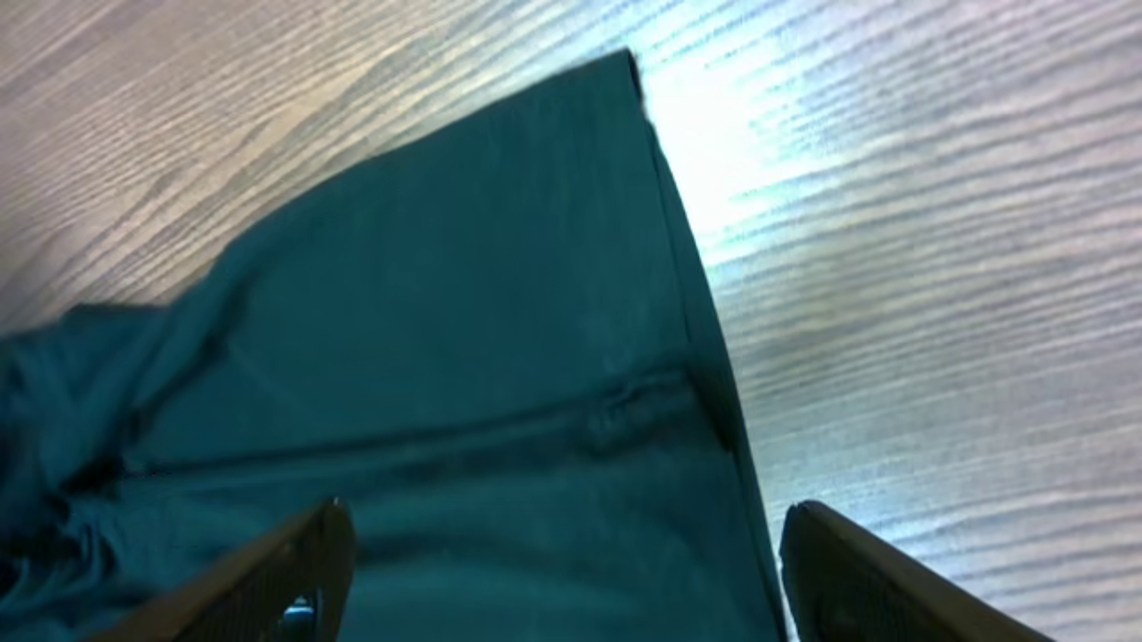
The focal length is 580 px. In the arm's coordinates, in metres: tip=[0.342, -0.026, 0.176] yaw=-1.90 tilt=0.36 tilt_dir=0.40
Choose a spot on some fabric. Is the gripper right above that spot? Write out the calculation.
Fabric: pixel (434, 357)
Where the gripper would land: (664, 333)
Gap right in the picture ≈ -0.119 m
Gap up in the picture ≈ -0.020 m
Picture right, in the arm's axes = (cos(yaw), sin(yaw)) = (cos(-1.90), sin(-1.90)) = (-0.323, -0.946)
Picture up, in the arm's axes = (-sin(yaw), cos(yaw)) = (0.946, -0.323)
Move = gap right · picture right + gap up · picture up = -0.119 · (-0.323, -0.946) + (-0.020) · (0.946, -0.323) = (0.020, 0.119) m
Goal = tip + move = (0.342, -0.026) + (0.020, 0.119) = (0.362, 0.093) m
Distance to move = √(0.020² + 0.119²) = 0.121 m
Lined up (within 0.02 m)? 0.121 ≥ 0.02, so no
